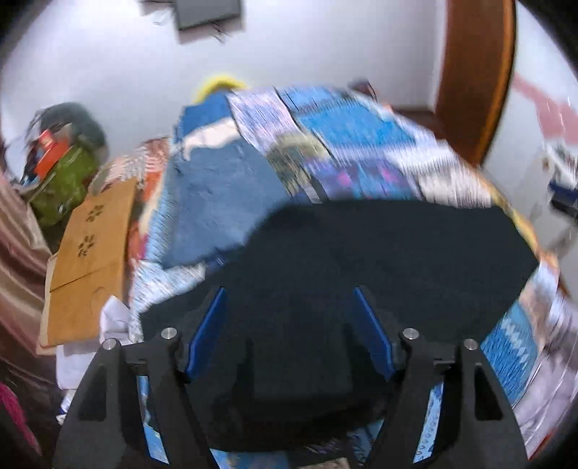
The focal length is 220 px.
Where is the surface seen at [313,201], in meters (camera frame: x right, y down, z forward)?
(0.029, -0.039, 0.270)

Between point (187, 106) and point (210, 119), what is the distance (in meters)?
0.219

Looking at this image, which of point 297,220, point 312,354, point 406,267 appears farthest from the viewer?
point 297,220

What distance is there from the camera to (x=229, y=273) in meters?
0.243

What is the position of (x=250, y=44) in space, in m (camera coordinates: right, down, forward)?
(-0.253, -1.197, 1.015)

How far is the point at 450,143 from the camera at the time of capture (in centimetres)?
148.8

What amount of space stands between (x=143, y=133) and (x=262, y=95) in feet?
3.532

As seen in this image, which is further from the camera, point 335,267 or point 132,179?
point 132,179

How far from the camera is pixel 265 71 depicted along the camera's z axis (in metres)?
1.201

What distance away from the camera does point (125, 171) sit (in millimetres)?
682

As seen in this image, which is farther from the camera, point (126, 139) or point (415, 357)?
point (126, 139)

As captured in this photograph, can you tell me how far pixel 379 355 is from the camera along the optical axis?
71mm

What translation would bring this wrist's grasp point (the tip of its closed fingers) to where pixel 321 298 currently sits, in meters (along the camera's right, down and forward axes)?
(0.027, 0.021, 0.051)

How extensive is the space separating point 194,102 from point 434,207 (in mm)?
1498

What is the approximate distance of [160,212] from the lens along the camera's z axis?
1.352ft

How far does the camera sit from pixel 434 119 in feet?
5.856

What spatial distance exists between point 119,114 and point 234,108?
3.600ft

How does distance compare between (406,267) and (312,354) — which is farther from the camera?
(406,267)

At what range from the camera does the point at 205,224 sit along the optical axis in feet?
1.247

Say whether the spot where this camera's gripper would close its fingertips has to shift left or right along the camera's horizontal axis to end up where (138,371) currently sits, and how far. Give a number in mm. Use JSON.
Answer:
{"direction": "left", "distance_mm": 54}

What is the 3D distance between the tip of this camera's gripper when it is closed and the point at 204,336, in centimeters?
6.3

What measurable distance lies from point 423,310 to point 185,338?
18.2 centimetres

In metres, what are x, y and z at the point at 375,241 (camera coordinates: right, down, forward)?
(0.085, 0.008, 0.210)

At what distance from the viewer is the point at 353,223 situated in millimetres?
229

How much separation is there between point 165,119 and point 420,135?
146.7 cm

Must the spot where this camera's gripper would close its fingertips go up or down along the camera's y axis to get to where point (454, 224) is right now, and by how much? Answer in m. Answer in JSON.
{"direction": "up", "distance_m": 0.045}

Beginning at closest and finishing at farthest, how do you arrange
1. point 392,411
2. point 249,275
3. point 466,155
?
1. point 392,411
2. point 249,275
3. point 466,155
